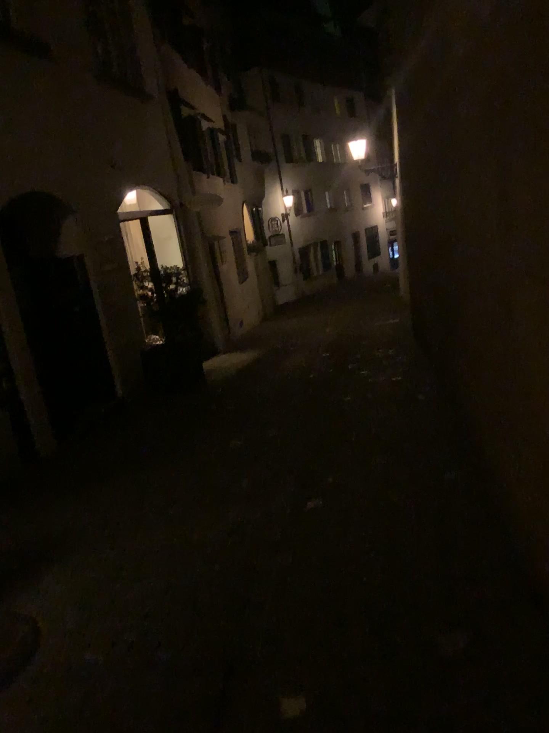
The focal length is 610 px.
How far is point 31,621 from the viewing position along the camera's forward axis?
9.18ft

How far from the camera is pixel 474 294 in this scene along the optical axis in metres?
2.94

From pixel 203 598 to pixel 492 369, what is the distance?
1.69 metres

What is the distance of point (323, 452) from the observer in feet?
14.9

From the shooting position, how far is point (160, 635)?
8.39 feet

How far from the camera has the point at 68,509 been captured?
13.1 feet

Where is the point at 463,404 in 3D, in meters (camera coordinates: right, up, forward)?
(1.34, -0.32, 4.28)

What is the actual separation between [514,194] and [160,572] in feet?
7.79

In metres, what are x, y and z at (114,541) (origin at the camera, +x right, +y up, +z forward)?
(-0.91, -1.05, 3.48)

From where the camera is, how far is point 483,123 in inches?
96.5

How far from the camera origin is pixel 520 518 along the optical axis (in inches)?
98.5

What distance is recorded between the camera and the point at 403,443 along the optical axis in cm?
439

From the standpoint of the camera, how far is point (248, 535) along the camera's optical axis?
336 centimetres

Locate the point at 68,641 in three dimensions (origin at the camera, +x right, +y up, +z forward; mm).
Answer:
(-878, -1213, 2605)
